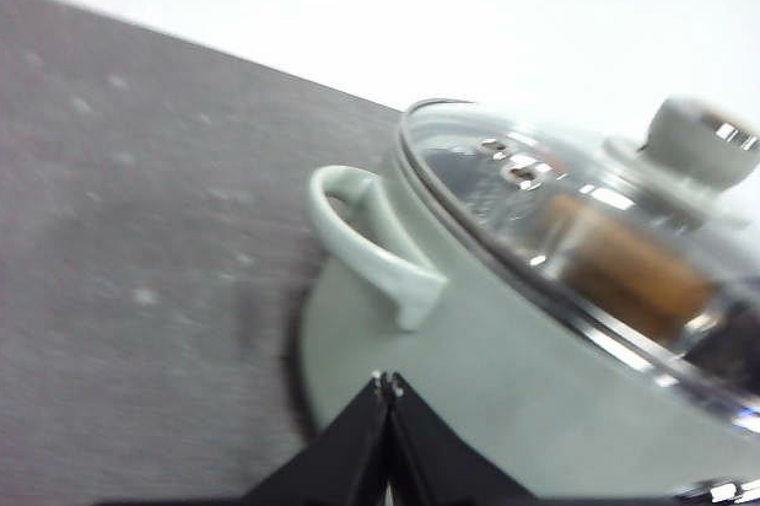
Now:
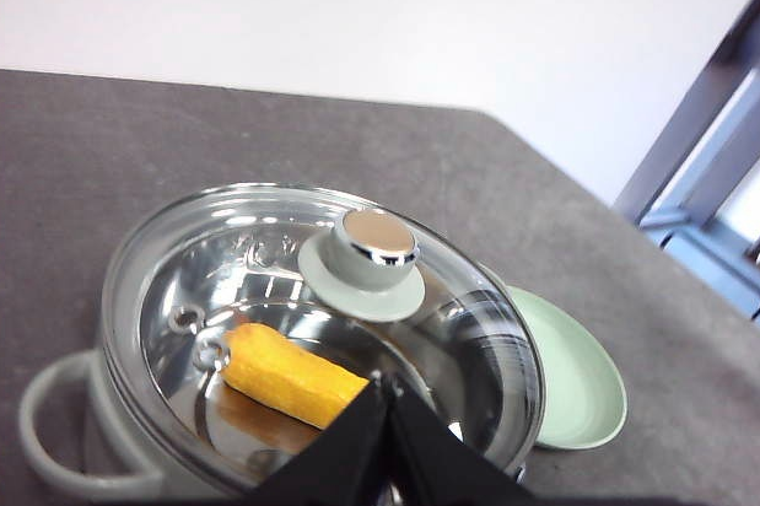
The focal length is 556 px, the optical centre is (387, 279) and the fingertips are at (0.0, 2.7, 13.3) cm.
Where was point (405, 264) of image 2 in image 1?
[752, 152]
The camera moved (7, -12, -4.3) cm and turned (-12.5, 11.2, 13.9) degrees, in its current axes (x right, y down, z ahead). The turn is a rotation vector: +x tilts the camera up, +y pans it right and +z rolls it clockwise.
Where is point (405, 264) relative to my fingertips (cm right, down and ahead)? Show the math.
Same point in image 1: (752, 152)
Lens distortion: small
Corrected for the turn = (752, 152) rotated by (12.5, -11.2, -13.9) degrees = (584, -37)
Disparity in y = -37 - 264 = -301 px
Pixels from centre = -37 - 279 = -316 px
Depth = (focal length * move down - pixels from centre * move ahead) / disparity = (556 * (-12) - (-316) * (-4.3)) / (-301) = (-6672 - 1358.8) / (-301) = -8030.8 / (-301) = 26.7 cm
Right of the camera = (x - centre x) * depth / focal length = (405 - 387) * 26.7 / 556 = 0.9 cm
Down from the camera = (y - centre y) * depth / focal length = (264 - 279) * 26.7 / 556 = -0.7 cm
Offset = (right, down, depth) - fingertips = (0.9, -0.7, 26.7) - (0.0, 2.7, 13.3) = (0.9, -3.4, 13.4) cm
If I closed now, would that point be between the fingertips? no
